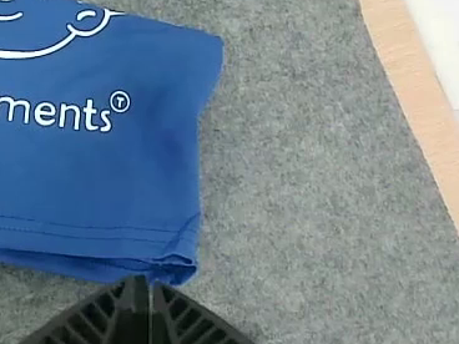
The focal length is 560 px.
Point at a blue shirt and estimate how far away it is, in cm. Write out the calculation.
Pixel: (76, 151)
Opposite edges: (58, 273), (114, 10)
Span in the image = sqrt((114 - 58)**2 + (273 - 10)**2) = 269 px
Actual span ~ 15.6 cm
Distance = focal length * actual span / span in the image = 560 * 15.6 / 269 = 32.5 cm
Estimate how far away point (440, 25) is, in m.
0.475
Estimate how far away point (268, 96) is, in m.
0.386
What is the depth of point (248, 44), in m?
0.390
